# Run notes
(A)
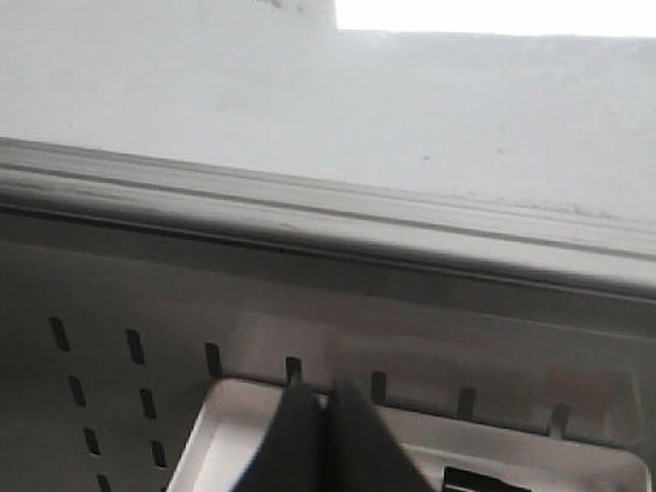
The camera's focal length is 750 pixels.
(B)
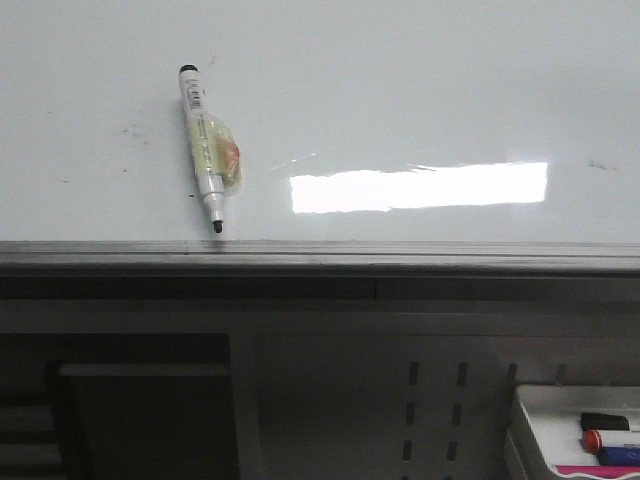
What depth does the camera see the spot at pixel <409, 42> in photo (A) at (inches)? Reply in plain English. The photo places the spot at pixel <409, 42> in photo (A) at a depth of 9.5 inches.
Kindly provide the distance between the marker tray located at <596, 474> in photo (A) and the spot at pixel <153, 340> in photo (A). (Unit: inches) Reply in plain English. A string stretched from the marker tray located at <596, 474> in photo (A) to the spot at pixel <153, 340> in photo (A) would measure 8.5 inches.
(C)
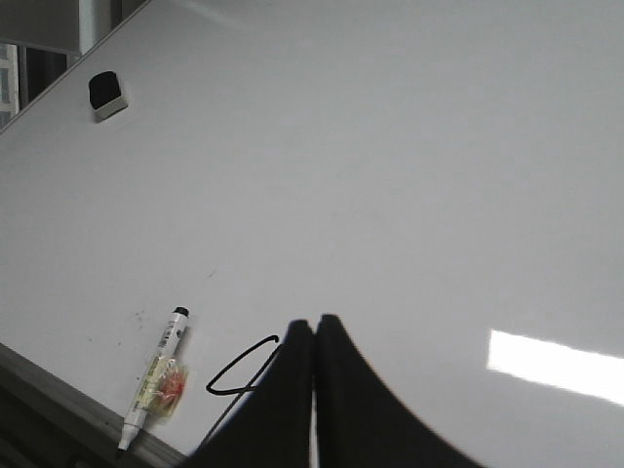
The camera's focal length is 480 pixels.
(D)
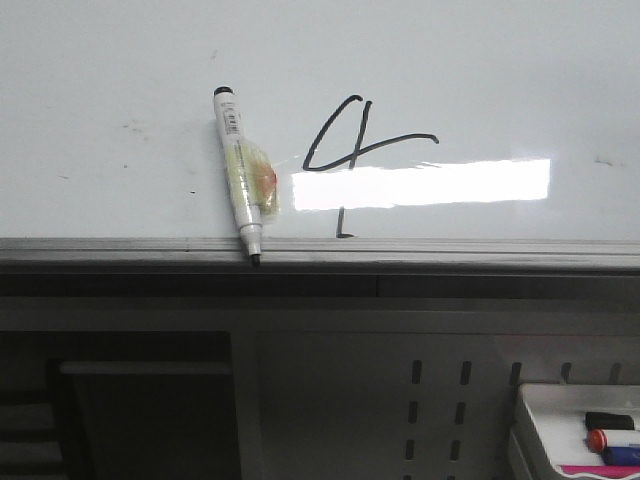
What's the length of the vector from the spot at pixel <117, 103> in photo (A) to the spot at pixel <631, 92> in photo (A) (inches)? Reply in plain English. A straight line from the spot at pixel <117, 103> in photo (A) to the spot at pixel <631, 92> in photo (A) would be 6.5 inches long.
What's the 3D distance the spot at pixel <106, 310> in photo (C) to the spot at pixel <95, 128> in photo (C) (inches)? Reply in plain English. Taking depth into account, the spot at pixel <106, 310> in photo (C) and the spot at pixel <95, 128> in photo (C) are 15.5 inches apart.
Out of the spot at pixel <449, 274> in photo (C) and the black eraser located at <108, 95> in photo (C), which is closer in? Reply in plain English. Comparing the spot at pixel <449, 274> in photo (C) with the black eraser located at <108, 95> in photo (C), the nearer to the camera is the spot at pixel <449, 274> in photo (C).
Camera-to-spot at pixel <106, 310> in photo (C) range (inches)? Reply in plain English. The camera depth at the spot at pixel <106, 310> in photo (C) is 20.1 inches.
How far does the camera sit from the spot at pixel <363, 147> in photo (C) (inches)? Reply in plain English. The spot at pixel <363, 147> in photo (C) has a depth from the camera of 21.5 inches.
